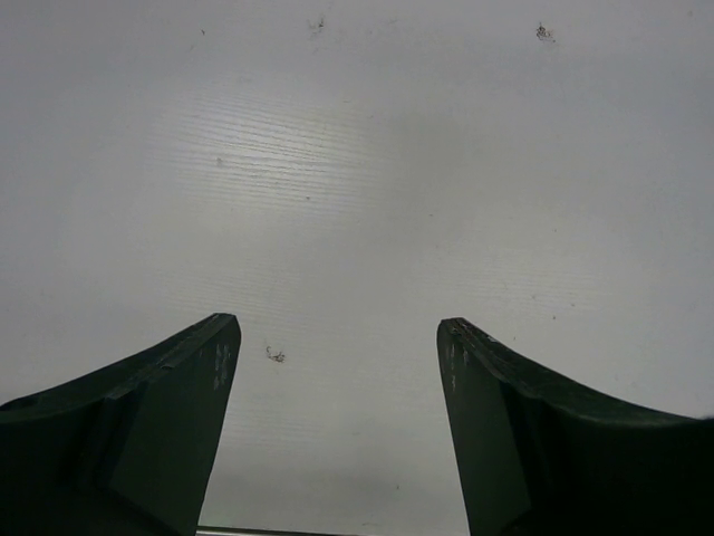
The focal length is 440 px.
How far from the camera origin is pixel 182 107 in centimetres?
34.3

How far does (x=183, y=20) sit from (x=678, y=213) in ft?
1.481

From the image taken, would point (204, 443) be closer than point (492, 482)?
No

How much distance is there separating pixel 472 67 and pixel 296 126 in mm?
158

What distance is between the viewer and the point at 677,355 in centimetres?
37.7

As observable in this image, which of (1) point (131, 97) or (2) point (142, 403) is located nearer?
(2) point (142, 403)

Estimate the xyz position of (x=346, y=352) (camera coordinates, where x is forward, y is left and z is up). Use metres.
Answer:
(0.350, 0.004, -0.062)

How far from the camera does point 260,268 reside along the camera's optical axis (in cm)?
34.5

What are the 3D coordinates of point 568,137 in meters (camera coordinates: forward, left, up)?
(0.373, -0.187, 0.118)

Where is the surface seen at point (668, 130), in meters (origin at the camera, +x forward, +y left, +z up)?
(0.383, -0.282, 0.129)

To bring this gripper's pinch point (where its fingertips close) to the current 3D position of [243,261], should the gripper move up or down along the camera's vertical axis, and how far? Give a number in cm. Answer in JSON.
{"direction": "up", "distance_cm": 2.7}

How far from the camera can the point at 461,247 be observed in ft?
1.186

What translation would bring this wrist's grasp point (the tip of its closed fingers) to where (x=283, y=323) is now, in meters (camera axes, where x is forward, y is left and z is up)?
(0.197, 0.048, -0.021)

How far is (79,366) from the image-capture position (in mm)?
330

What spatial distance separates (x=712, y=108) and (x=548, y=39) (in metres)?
0.163

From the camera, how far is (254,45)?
1.149 feet

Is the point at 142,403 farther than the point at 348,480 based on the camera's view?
No

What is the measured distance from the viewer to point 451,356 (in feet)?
0.437

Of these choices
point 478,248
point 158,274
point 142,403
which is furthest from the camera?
point 478,248

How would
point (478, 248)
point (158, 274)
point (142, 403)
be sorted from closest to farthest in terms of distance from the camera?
point (142, 403) < point (158, 274) < point (478, 248)

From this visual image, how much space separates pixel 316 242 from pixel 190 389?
0.251m

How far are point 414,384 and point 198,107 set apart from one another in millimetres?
282

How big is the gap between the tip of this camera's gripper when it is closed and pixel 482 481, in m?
0.067

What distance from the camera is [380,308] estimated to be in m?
0.354

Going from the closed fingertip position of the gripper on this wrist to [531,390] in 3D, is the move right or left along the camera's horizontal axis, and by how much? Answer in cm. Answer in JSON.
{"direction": "right", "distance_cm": 4.0}

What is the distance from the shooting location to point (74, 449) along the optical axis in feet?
0.202

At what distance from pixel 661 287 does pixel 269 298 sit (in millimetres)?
338
